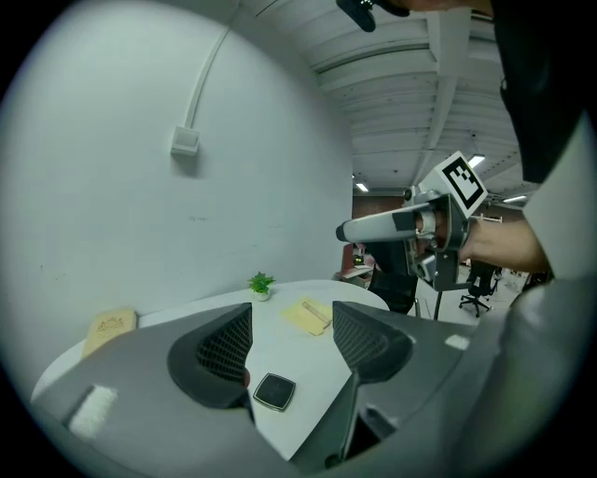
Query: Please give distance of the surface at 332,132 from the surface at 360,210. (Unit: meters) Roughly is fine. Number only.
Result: 4.1
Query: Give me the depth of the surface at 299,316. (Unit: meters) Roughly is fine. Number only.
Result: 0.4
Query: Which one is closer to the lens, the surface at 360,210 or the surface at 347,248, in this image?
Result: surface at 347,248
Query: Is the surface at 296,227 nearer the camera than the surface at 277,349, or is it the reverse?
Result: surface at 277,349
